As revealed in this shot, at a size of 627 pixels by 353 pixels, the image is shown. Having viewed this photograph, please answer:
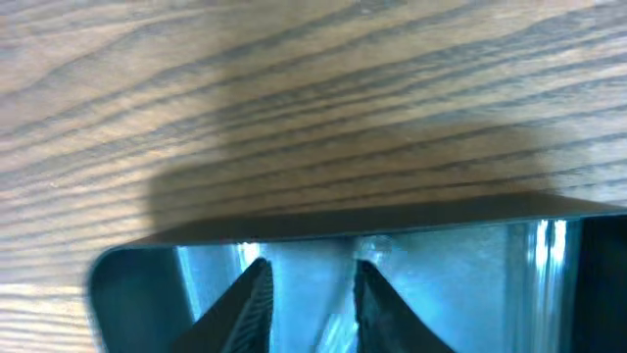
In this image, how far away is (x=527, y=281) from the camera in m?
0.129

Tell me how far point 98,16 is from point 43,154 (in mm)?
72

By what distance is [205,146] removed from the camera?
0.454 feet

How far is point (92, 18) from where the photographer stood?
0.448 ft

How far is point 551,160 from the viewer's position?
11.7cm

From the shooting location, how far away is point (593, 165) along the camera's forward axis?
11.6cm

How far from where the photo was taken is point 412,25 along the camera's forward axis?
0.119 meters

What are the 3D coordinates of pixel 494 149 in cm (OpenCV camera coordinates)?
(6.8, -1.1, 11.9)

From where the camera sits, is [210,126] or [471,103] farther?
[210,126]

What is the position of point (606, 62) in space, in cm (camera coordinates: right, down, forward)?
(10.1, -4.0, 10.9)

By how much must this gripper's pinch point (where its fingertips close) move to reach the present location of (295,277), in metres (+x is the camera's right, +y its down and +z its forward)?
(-0.008, 0.012, 0.041)

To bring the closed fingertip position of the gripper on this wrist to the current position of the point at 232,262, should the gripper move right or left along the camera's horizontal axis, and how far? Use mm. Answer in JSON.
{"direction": "left", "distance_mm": 35}

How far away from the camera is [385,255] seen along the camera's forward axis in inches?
5.30

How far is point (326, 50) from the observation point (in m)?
0.125

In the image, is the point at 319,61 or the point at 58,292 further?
the point at 58,292

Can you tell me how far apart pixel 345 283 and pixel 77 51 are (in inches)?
6.12

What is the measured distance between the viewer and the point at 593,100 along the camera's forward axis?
0.112 m

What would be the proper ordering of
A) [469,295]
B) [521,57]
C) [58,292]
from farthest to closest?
[58,292] > [469,295] > [521,57]

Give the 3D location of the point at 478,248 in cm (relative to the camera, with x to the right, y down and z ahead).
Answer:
(6.7, 2.8, 12.8)

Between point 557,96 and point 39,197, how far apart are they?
23.2 cm

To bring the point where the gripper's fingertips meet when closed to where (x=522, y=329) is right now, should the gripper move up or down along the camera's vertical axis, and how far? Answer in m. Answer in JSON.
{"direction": "down", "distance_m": 0.032}

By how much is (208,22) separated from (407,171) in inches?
3.95

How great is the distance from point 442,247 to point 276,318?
86 mm

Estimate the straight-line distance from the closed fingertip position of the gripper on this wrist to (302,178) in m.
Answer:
0.046

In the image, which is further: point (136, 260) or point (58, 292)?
point (58, 292)

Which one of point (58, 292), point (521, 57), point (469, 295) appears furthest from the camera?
point (58, 292)

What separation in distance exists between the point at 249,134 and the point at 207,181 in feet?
0.095
